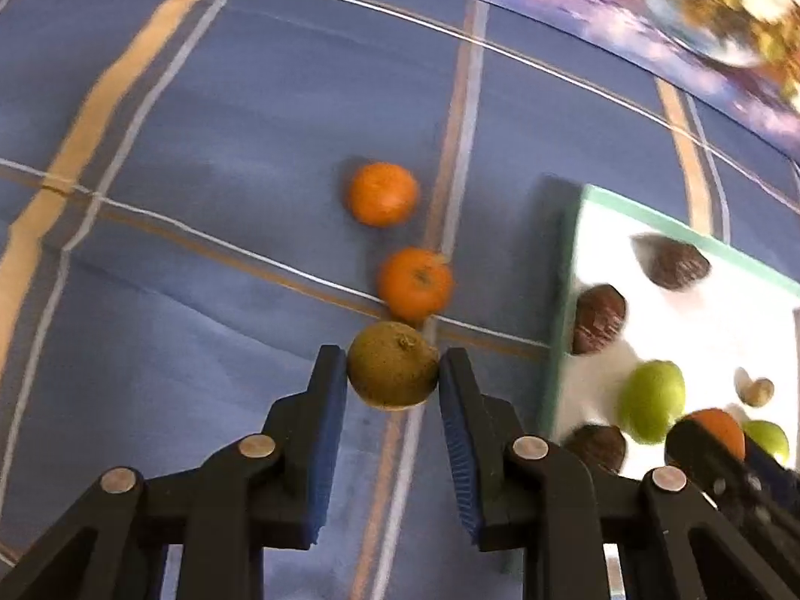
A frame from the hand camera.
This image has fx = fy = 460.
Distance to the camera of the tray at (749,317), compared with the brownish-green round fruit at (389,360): farther.
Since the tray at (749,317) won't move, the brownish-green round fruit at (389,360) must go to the right in the image to meet it.
